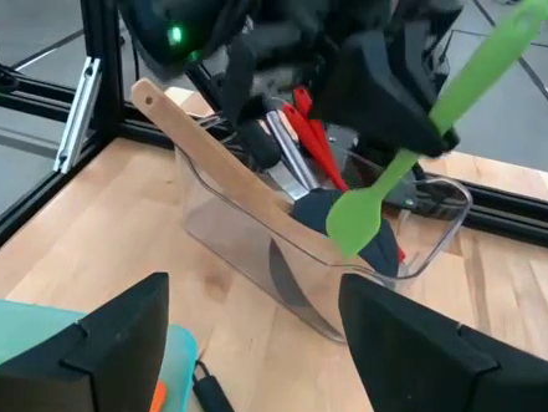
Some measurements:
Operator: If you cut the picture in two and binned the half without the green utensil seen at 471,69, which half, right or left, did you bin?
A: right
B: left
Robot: B
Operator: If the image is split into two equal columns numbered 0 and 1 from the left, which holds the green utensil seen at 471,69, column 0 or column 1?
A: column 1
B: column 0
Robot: A
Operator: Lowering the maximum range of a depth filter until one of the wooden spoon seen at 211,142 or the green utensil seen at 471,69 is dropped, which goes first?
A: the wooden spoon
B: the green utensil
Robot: A
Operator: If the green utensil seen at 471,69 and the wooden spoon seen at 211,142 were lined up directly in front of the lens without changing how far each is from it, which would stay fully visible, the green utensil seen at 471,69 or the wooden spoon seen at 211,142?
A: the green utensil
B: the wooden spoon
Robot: A
